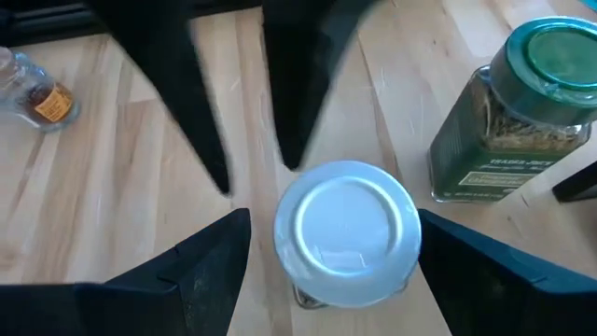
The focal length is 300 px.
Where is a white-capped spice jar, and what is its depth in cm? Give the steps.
Pixel: (347, 232)
Endpoints: (346, 160), (349, 307)
Apparent size = sqrt((349 - 346)^2 + (307 - 160)^2) = 147 px
Physical size ≈ 4.4 cm
Distance = focal length * physical size / apparent size = 300 * 4.4 / 147 = 9.0 cm
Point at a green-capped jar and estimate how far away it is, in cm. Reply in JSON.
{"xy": [522, 111], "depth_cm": 11.6}
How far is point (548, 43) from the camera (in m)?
0.115
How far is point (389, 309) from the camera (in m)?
0.175
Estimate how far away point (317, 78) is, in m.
0.093
